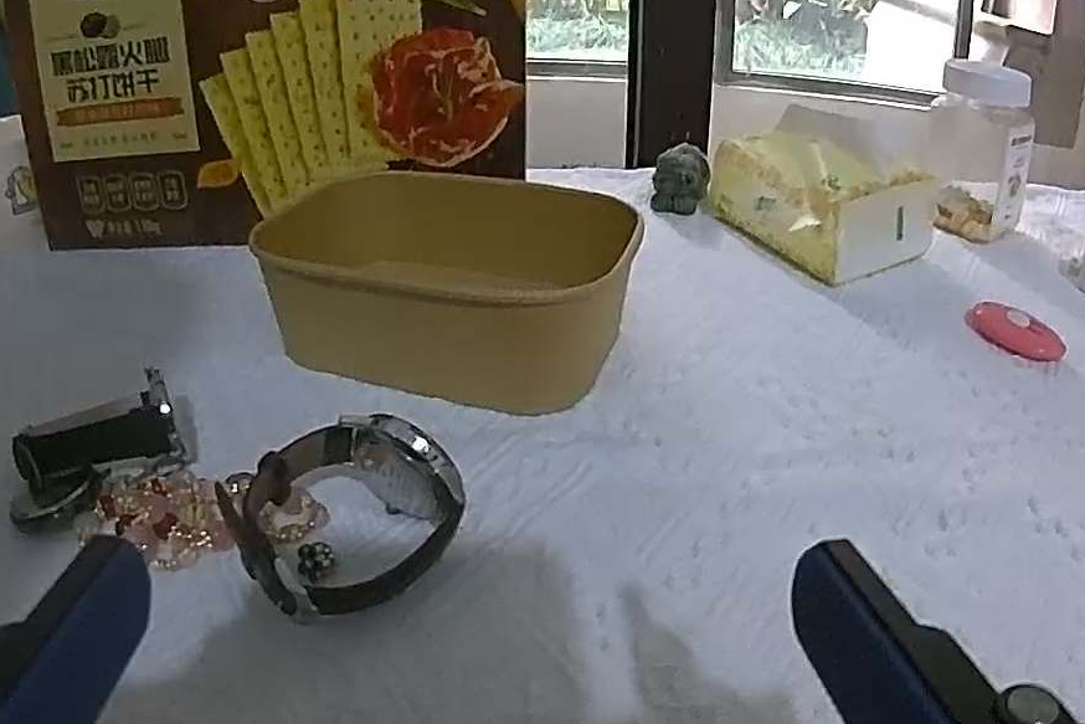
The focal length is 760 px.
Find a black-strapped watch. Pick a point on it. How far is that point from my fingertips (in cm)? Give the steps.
Where the fingertips would meet: at (471, 526), depth: about 12.9 cm
Black-strapped watch: at (381, 452), depth: about 23.7 cm
Forward = object depth - fingertip depth = 23.7 - 12.9 = 10.8 cm
Right of the fingertips: about -2.8 cm
Down from the fingertips: about 0.7 cm
Straight-line distance = sqrt(forward^2 + right^2 + down^2) = sqrt(10.8^2 + (-2.8)^2 + 0.7^2) = 11.2 cm
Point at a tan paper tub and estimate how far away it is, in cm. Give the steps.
Pixel: (443, 318)
Edges: (256, 257), (620, 312)
Size in pixels = sqrt((620 - 256)^2 + (312 - 257)^2) = 368 px
Physical size: about 14.8 cm
Depth = focal length * physical size / size in pixels = 760 * 14.8 / 368 = 30.6 cm
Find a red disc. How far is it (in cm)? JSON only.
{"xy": [1023, 334], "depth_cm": 30.3}
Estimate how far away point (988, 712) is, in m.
0.061
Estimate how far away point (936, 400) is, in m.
0.280
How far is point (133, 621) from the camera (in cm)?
10.0
